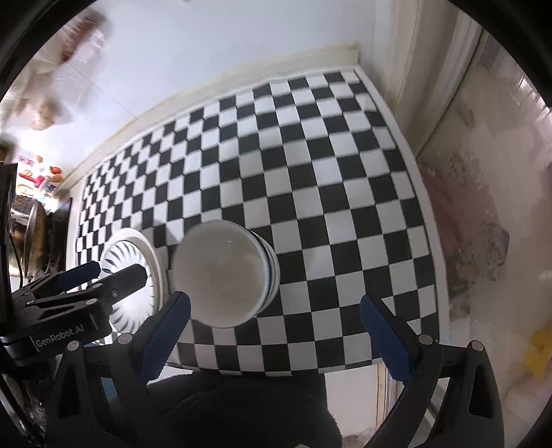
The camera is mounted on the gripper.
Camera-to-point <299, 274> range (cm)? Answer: Around 26.7cm.
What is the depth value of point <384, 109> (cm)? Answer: 26.4cm, roughly.
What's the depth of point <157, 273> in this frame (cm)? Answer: 28.5cm.
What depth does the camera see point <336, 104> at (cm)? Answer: Around 28.5cm.
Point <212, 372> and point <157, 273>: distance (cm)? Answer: Close to 18.2cm.
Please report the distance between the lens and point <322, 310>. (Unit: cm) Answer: It's roughly 25.3cm from the lens.
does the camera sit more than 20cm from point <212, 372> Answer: Yep
